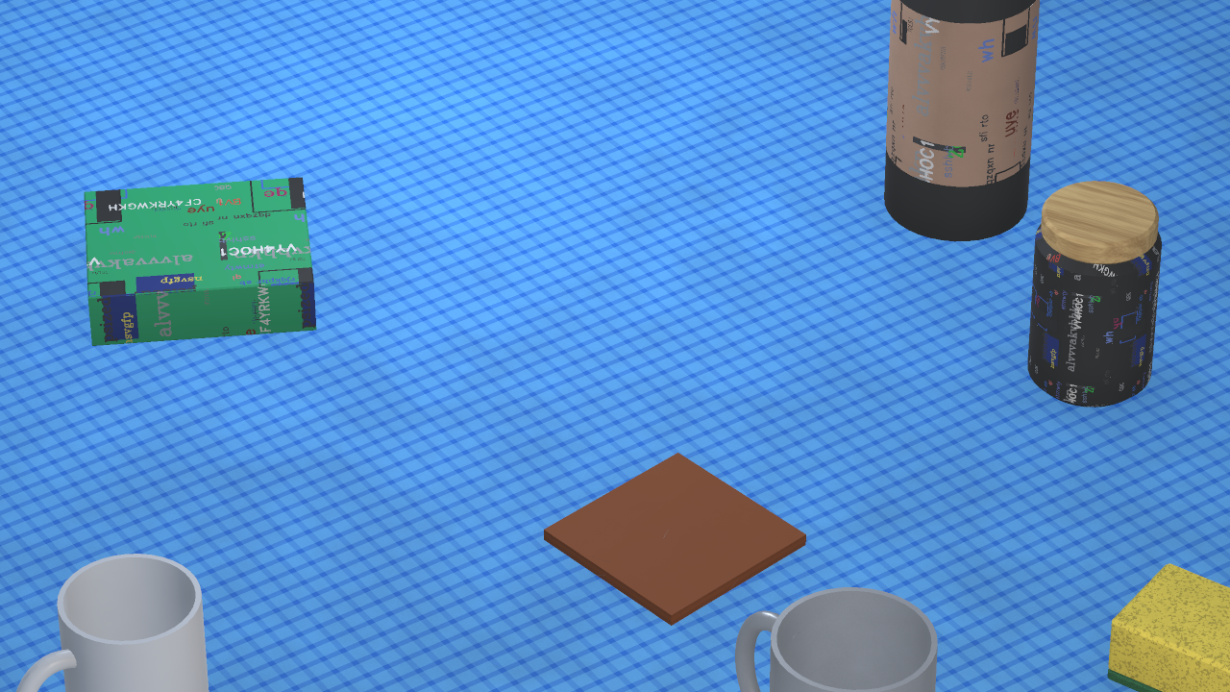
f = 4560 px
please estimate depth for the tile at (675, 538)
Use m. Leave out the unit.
2.52
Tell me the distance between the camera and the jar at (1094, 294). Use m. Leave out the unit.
2.57
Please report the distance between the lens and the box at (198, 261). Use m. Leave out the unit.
2.69
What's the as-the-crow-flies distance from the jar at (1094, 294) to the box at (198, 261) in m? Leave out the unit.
0.53
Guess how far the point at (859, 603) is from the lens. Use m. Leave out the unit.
2.31
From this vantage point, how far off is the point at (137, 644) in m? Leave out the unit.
2.29
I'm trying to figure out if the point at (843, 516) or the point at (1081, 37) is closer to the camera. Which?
point at (843, 516)
